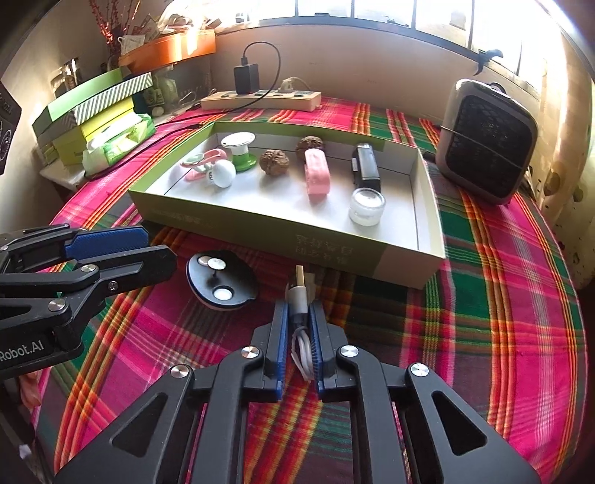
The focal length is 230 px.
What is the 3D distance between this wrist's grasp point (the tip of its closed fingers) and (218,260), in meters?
0.06

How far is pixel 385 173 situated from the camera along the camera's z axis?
8.57 inches

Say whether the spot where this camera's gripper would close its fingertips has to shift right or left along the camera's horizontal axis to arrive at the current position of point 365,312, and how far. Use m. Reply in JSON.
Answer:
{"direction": "right", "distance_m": 0.040}

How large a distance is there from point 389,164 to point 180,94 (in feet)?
1.80

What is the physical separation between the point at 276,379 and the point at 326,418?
5.0 centimetres

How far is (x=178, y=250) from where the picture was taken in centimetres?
15.7

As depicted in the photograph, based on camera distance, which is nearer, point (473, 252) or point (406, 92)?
point (473, 252)

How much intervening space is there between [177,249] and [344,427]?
0.528 ft

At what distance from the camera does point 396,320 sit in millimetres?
124

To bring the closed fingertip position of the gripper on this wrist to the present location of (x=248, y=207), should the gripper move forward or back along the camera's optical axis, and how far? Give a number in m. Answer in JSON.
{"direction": "forward", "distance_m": 0.055}

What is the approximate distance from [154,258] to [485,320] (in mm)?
210

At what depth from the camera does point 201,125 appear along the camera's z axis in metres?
0.33

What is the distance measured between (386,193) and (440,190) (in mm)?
79

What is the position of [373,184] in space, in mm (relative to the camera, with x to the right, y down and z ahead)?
(62, -52, 170)

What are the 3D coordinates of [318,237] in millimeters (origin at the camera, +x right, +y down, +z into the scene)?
(13, -7, 126)

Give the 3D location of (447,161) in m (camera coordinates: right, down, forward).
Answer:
(0.173, -0.101, 0.206)

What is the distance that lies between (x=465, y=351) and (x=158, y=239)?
0.24m

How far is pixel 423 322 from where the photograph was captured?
121 millimetres

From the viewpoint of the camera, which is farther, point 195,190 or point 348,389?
point 195,190

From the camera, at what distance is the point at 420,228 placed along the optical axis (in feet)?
0.53

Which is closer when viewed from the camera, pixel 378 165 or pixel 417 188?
pixel 417 188

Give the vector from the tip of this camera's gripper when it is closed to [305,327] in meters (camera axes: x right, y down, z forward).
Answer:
(0.003, 0.001, -0.023)

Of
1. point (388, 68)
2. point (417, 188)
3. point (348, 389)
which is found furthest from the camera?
point (388, 68)

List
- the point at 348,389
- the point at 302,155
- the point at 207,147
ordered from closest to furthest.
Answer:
1. the point at 348,389
2. the point at 302,155
3. the point at 207,147

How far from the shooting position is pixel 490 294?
129mm

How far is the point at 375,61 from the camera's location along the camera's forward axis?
36.3cm

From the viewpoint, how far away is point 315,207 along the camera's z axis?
18.4cm
